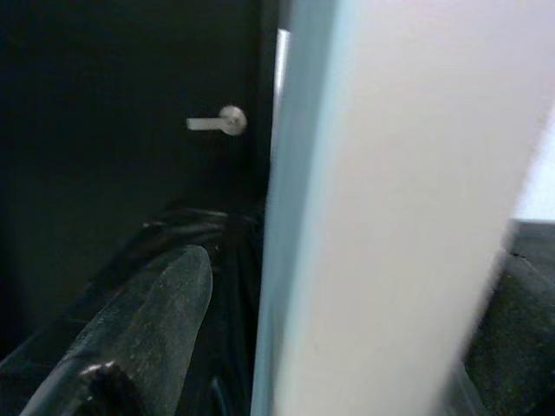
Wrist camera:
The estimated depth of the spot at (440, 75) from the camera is 5.7 cm.
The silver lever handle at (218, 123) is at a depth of 74.6 cm.
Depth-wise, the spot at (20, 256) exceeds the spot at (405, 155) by 77.6 cm.
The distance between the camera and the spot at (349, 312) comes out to 7.0 cm.
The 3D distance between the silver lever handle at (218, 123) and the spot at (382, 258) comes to 72.2 cm.
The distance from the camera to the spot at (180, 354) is 7.7 cm.
